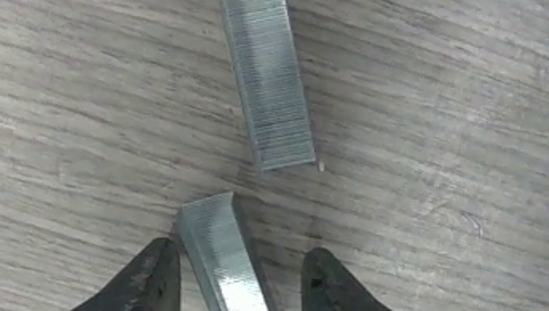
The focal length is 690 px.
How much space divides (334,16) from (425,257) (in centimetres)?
5.6

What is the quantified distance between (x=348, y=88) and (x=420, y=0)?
0.070 feet

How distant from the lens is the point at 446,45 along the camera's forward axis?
0.136 m

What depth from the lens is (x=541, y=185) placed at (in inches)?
5.74

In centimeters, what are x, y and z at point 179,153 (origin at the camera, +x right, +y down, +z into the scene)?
(-2.0, 0.0, 14.4)

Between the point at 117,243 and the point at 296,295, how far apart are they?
0.042 meters

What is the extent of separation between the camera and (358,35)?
136 mm

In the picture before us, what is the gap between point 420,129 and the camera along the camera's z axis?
0.142m

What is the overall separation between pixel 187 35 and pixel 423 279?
7.4 cm

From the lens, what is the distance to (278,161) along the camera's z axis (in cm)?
14.4

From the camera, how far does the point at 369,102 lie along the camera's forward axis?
14.0 centimetres

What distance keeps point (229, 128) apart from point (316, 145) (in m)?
0.018

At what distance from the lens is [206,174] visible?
146mm

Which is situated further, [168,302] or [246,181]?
[246,181]

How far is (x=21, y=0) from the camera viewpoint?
0.440 ft

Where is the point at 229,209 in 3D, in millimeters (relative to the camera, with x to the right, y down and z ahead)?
(-10, 12, 148)

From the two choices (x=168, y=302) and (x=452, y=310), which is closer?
(x=168, y=302)

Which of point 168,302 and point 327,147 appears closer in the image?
point 168,302

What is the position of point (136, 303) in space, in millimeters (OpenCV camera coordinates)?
(-21, 23, 103)

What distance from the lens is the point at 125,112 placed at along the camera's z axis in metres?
0.141

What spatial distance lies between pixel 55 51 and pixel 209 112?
0.033 m
